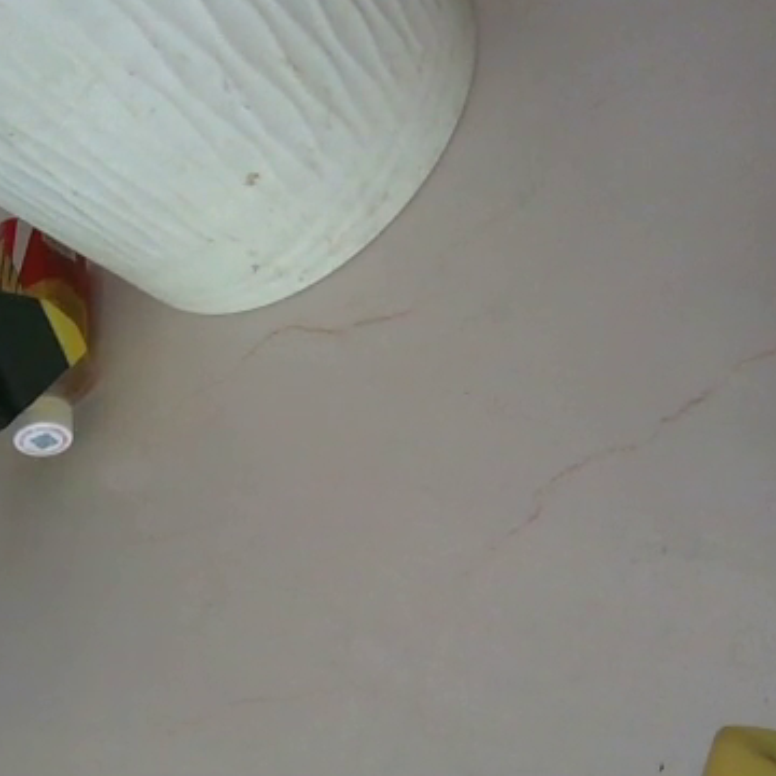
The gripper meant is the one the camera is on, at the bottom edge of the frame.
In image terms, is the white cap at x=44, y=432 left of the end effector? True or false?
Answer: True
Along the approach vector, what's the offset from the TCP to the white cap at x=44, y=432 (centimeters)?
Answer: 31.2
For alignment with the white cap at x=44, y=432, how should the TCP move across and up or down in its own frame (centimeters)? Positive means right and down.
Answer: -11.7, 10.3
